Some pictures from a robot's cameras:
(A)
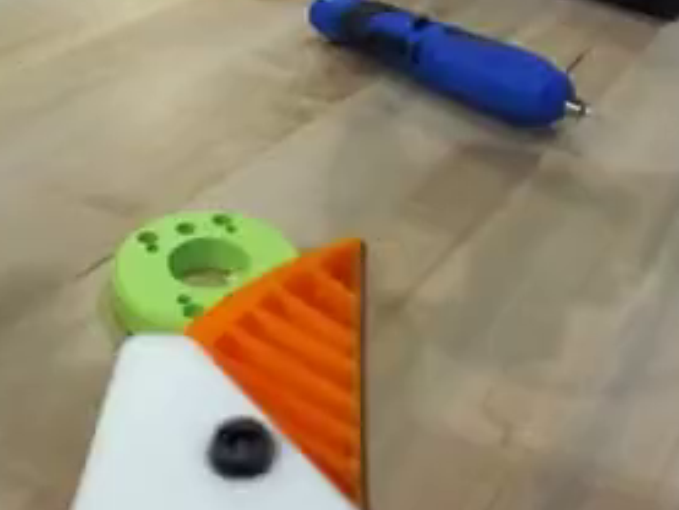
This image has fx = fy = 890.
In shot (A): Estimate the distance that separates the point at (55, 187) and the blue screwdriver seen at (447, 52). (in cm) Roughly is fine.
27cm.

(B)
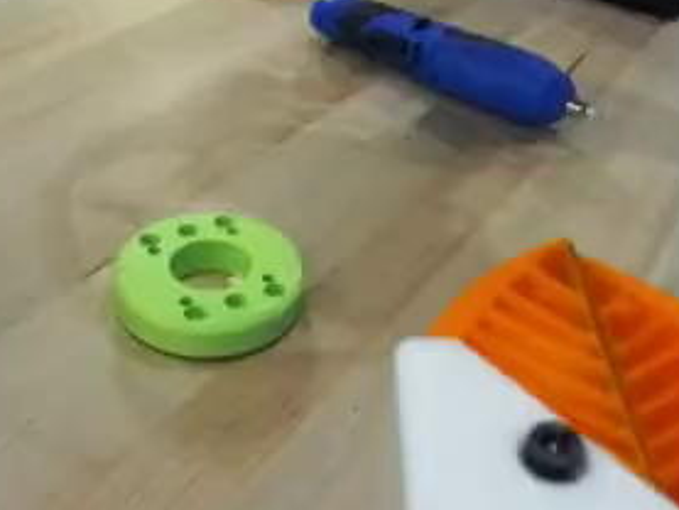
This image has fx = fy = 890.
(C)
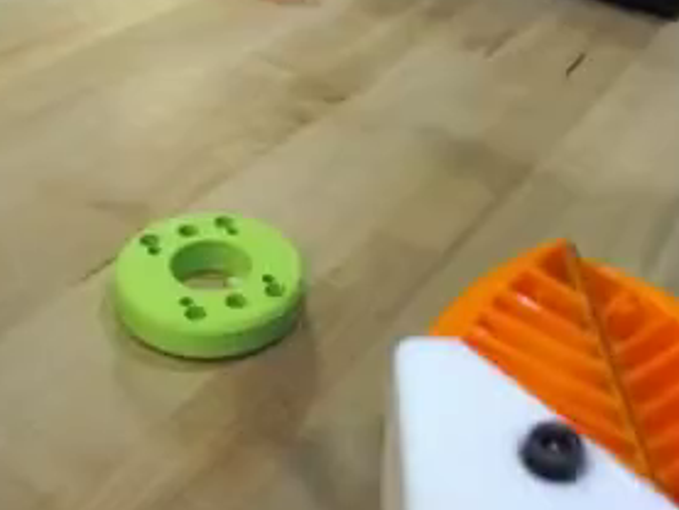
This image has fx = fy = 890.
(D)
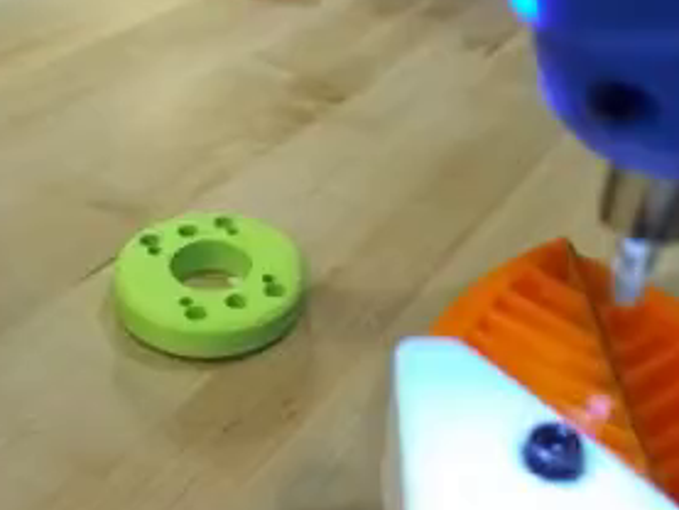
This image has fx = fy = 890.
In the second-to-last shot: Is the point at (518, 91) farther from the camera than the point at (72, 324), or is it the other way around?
The point at (518, 91).

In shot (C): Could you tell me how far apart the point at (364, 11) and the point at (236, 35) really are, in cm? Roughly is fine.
12cm.

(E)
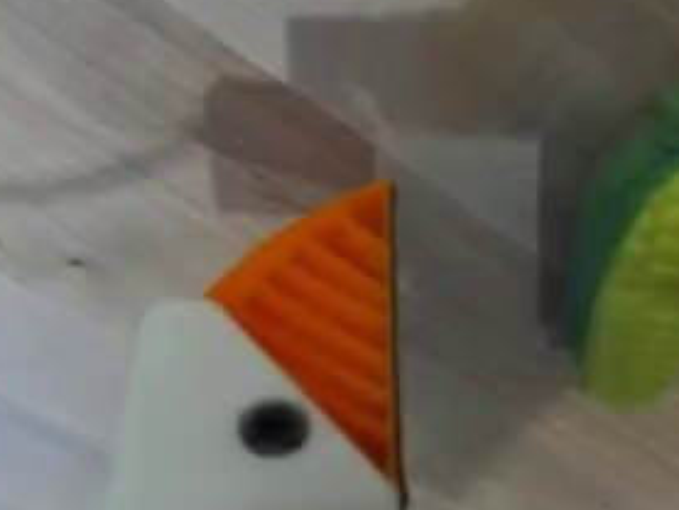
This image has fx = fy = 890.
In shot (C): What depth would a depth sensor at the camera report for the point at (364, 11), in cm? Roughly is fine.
73cm.

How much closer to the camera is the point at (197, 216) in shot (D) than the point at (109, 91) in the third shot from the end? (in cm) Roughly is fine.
14cm.

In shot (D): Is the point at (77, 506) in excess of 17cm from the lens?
Yes.

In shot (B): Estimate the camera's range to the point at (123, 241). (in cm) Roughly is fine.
46cm.

